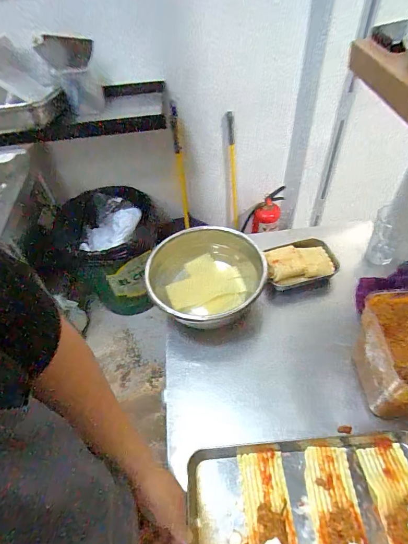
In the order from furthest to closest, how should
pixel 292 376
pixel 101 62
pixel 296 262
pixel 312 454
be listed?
pixel 101 62, pixel 296 262, pixel 292 376, pixel 312 454

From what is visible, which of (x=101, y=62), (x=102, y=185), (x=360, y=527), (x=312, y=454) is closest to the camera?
(x=360, y=527)

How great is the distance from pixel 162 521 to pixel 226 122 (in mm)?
1236

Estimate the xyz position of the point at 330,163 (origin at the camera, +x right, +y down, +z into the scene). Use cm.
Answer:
(60.6, -52.0, 155.2)

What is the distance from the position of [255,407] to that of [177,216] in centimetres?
117.5

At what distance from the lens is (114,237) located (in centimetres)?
143.2

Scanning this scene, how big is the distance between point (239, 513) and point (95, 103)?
118.3 centimetres

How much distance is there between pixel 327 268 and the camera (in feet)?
2.493

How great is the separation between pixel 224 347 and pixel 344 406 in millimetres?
266

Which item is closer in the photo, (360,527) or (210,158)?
(360,527)

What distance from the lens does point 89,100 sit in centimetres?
105.6

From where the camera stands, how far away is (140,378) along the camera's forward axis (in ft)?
4.766

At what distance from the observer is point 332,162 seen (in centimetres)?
154.0

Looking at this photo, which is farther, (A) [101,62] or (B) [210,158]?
(B) [210,158]

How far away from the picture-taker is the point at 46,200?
1455mm

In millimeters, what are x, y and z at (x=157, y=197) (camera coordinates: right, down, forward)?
(-222, -356, 1542)

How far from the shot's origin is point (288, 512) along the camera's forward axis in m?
0.505

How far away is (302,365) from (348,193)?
1.275m

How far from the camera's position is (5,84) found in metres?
1.037

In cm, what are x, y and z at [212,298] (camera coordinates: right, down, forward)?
(2.0, 6.2, 74.6)

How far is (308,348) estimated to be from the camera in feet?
2.261

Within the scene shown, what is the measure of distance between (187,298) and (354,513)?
490mm

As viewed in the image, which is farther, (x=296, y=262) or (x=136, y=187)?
(x=136, y=187)
